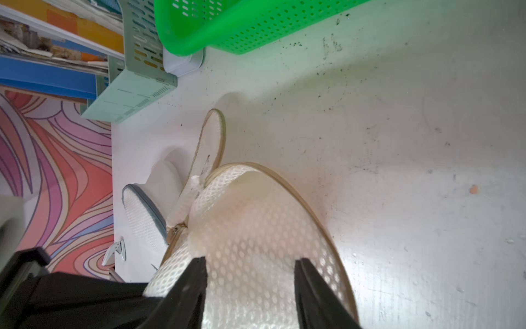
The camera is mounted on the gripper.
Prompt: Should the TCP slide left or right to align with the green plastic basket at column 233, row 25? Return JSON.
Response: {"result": "left"}

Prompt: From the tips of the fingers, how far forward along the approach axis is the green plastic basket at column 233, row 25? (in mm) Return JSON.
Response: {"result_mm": 124}

